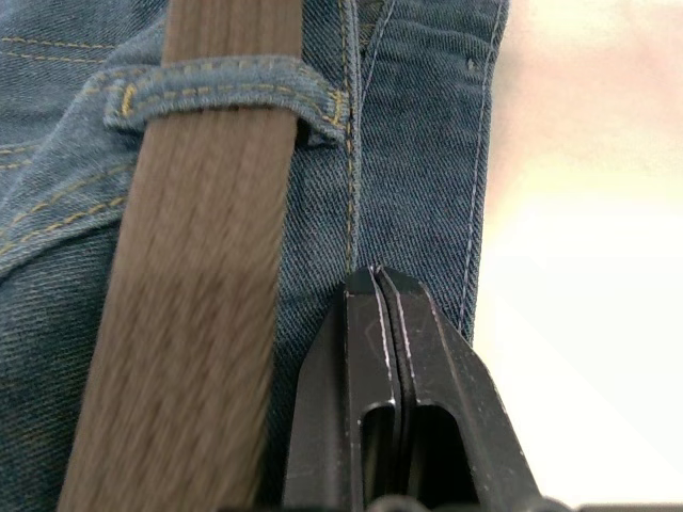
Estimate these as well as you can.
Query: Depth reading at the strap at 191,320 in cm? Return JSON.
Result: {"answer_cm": 7}
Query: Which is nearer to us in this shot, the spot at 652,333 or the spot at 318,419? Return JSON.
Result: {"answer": "spot at 318,419"}
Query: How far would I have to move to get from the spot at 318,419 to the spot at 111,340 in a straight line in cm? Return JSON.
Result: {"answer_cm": 4}
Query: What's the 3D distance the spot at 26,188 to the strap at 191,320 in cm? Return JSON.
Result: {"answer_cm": 5}
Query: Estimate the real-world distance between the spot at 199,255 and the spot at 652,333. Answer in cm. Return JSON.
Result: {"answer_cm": 10}
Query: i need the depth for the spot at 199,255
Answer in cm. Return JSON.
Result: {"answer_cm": 7}
